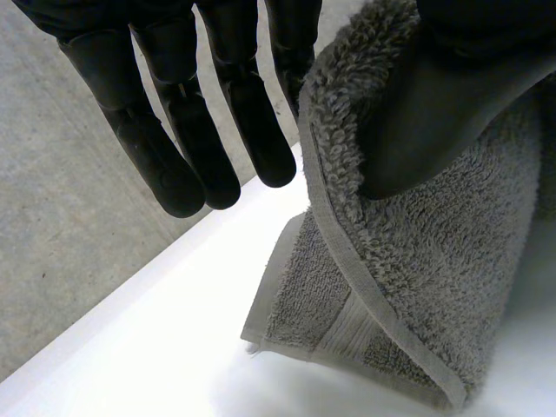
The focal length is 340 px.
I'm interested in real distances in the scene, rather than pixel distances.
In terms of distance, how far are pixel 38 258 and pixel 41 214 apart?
0.077 meters

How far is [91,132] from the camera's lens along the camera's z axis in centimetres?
63.5

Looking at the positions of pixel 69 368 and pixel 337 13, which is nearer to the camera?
pixel 69 368

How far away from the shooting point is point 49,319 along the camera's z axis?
591 millimetres

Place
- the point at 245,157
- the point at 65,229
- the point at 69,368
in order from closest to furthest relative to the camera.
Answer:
the point at 69,368 → the point at 65,229 → the point at 245,157

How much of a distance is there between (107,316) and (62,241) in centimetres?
16.9

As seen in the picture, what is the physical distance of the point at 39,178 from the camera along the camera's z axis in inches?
23.19

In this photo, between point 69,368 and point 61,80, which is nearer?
point 69,368

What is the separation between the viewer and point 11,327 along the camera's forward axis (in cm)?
56.3

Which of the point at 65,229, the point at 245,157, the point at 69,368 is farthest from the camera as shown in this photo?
the point at 245,157

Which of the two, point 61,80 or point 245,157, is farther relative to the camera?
point 245,157

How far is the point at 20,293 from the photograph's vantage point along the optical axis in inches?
22.44

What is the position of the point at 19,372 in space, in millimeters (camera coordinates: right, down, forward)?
(-419, 261, 547)

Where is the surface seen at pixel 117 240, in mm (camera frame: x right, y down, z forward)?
(-311, 56, 655)

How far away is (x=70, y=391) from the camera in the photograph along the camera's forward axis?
1.360 ft

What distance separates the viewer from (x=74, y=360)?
474 mm

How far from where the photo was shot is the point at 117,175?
0.658 m

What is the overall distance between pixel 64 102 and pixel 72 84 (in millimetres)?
38

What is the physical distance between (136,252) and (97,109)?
0.933 feet

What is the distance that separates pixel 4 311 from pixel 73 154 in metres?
0.287

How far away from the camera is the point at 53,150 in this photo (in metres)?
0.601

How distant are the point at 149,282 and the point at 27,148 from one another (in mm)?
313

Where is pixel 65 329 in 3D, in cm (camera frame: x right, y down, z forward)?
(-38.0, 21.1, 60.1)
